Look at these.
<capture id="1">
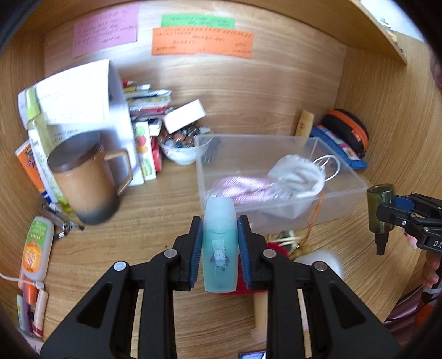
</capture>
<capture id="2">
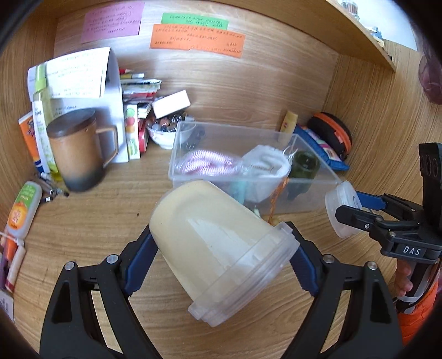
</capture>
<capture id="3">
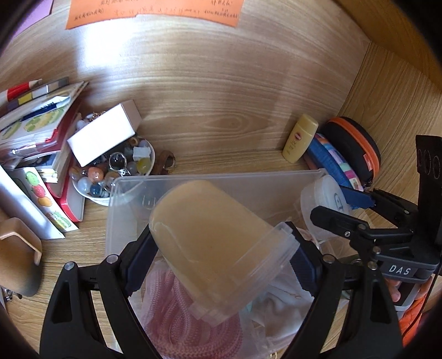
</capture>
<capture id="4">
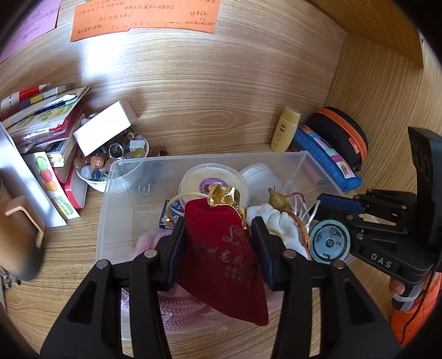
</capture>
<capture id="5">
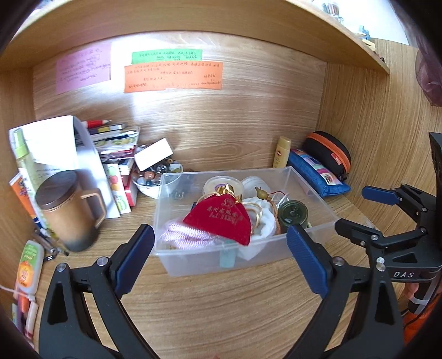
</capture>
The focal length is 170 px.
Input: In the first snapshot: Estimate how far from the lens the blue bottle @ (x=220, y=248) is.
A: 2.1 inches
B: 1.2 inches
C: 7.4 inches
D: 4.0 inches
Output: D
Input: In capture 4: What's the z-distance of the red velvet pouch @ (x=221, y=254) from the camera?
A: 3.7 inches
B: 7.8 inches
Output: A
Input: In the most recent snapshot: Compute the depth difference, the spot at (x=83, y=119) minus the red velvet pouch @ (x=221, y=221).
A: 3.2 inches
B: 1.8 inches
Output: A
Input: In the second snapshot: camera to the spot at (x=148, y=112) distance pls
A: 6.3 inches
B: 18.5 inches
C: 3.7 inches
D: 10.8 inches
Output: D
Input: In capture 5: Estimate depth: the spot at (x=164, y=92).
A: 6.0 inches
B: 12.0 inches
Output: B
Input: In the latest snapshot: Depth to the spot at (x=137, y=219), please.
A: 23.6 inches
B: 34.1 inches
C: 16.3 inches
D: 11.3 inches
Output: D
